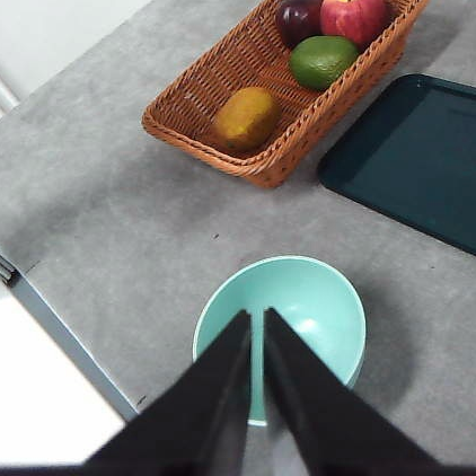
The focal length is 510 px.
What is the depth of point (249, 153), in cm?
52.5
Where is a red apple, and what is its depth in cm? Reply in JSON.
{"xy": [354, 14], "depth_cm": 51.6}
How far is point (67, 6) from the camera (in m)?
1.41
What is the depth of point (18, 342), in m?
0.48
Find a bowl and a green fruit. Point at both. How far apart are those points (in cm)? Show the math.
Bowl: pixel (315, 298), depth ~ 38.0 cm
Green fruit: pixel (319, 59), depth ~ 51.2 cm
Difference in the image plane ~ 21.7 cm
Depth difference = 51.2 - 38.0 = 13.2 cm
Distance = sqrt(difference in the image plane**2 + depth difference**2) = sqrt(21.7**2 + 13.2**2) = 25.4 cm
